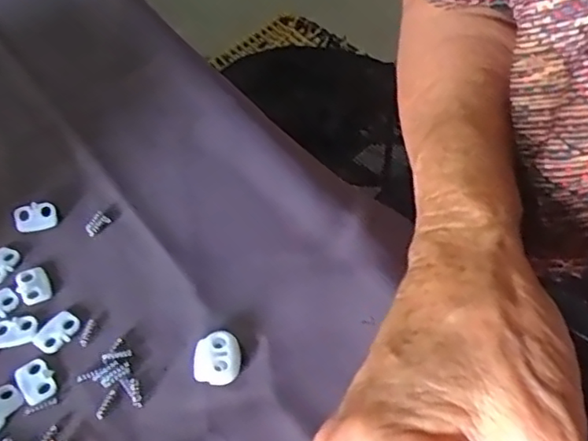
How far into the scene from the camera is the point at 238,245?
11.70 inches

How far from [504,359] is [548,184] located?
0.081 meters

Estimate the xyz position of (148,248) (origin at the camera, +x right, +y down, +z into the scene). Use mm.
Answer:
(-68, 13, 297)

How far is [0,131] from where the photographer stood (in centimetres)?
34.2

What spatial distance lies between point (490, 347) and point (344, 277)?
12.7cm

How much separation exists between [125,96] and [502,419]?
0.287 metres

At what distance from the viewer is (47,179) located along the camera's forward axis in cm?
32.2

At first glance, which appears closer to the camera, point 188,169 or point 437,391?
point 437,391

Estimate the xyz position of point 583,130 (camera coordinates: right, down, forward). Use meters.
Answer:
(0.089, -0.028, 0.191)

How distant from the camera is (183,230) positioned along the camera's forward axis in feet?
0.997

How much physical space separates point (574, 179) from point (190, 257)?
0.556 feet

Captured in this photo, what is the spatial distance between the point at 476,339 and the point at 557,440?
29 mm

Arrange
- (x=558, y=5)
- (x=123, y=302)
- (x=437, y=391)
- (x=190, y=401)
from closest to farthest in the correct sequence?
(x=437, y=391) → (x=558, y=5) → (x=190, y=401) → (x=123, y=302)

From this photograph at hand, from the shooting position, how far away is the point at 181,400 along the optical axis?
251 millimetres

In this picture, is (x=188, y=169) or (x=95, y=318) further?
(x=188, y=169)

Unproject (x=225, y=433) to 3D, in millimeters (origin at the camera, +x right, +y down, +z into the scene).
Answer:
(-26, 81, 240)

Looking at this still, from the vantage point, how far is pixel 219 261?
0.957 ft

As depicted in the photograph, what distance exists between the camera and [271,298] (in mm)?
277

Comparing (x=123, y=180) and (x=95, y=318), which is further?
(x=123, y=180)

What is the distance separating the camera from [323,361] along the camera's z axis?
0.259 m

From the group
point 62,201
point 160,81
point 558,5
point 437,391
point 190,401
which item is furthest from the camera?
point 160,81

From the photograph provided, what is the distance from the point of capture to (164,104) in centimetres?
36.5
